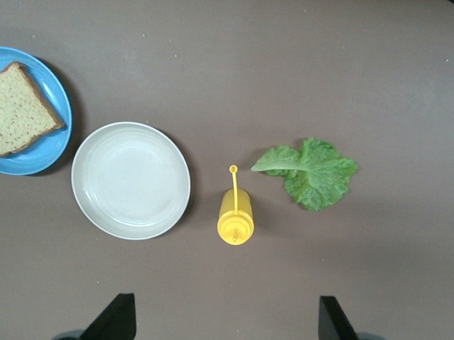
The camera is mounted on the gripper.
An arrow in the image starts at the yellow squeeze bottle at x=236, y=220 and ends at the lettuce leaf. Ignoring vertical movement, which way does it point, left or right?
right
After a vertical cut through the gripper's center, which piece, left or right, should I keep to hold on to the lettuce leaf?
right
